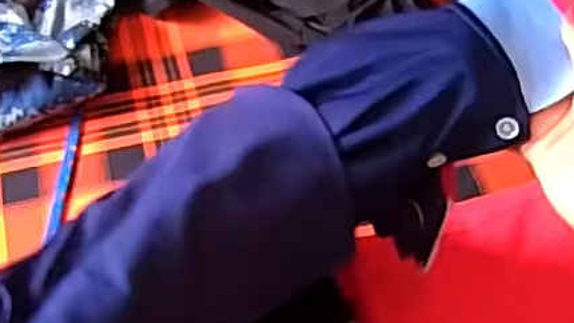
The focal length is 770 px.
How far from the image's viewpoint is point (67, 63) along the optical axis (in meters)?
0.866

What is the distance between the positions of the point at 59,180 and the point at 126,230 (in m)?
0.490

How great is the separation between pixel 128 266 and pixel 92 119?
0.543 metres

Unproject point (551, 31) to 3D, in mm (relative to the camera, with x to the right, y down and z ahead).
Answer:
(144, -71, 422)

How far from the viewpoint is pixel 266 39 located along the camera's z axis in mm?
935

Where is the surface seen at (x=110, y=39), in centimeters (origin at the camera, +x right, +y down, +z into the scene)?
(-22.5, -15.5, 95.6)

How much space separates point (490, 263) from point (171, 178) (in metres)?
0.446

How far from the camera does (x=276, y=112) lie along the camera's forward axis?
0.434m

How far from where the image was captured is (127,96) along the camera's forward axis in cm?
91.9

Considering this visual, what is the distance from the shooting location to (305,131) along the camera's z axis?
1.388ft

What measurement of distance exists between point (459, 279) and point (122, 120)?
0.418 meters

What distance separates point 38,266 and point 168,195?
0.252ft

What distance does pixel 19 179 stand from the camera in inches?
34.17

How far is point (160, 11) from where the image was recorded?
959 mm

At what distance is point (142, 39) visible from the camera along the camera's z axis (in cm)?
95.8

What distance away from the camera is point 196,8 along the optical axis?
3.171ft

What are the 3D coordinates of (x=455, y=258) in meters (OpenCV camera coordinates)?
(0.165, 0.094, 0.781)
